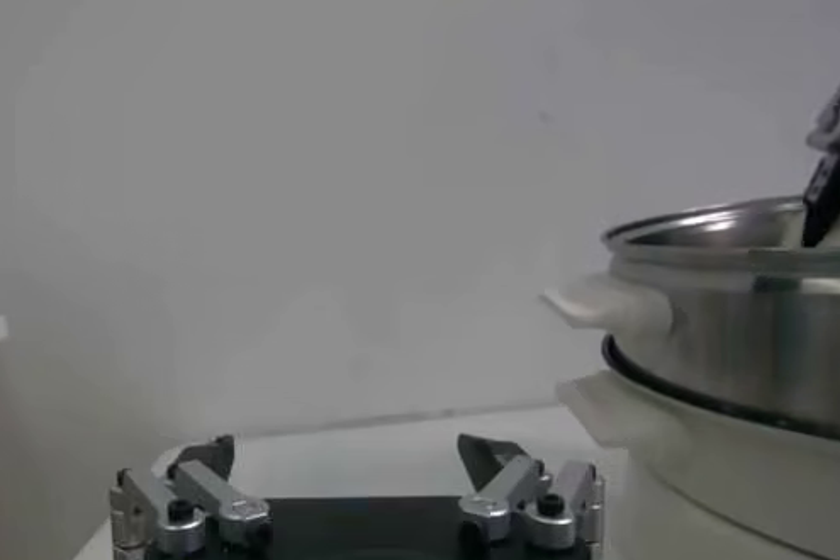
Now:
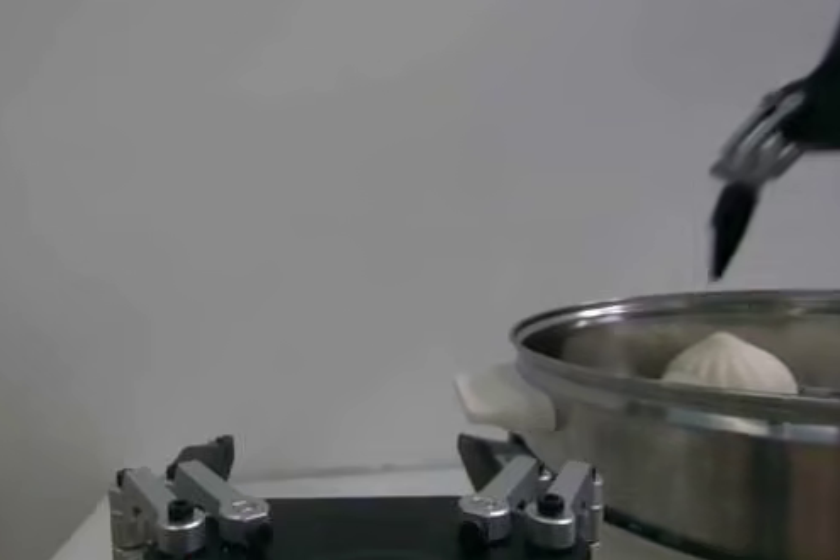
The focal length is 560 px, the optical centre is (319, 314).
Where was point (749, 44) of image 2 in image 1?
out of view
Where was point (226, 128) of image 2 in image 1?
[265, 64]
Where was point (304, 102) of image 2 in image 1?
[346, 30]
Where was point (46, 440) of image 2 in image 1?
[100, 399]
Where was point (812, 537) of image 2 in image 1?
out of view
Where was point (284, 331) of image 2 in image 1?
[334, 276]
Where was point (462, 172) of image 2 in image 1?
[518, 95]
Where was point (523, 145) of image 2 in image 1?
[584, 60]
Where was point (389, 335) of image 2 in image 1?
[444, 274]
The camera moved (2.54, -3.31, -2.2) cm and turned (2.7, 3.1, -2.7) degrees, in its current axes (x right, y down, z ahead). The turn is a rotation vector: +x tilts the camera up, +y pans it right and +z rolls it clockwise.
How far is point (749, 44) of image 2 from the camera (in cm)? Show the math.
Same point in image 1: out of view, so can't triangulate
Depth by eye ≈ 59.2 cm
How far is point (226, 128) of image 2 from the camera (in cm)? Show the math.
Same point in image 1: (265, 64)
Lens distortion: small
Corrected for the turn = (265, 64) rotated by (-2.7, -3.1, 2.7) degrees = (247, 91)
Disparity in y = 91 − 128 = -37 px
Pixels from centre = 91 − 314 = -223 px
Depth = (focal length × move down − pixels from centre × move ahead) / disparity = (560 × (-3.31) − (-223) × (-2.2)) / (-37) = (-1853.6 − 490.6) / (-37) = -2344.2 / (-37) = 63.4 cm
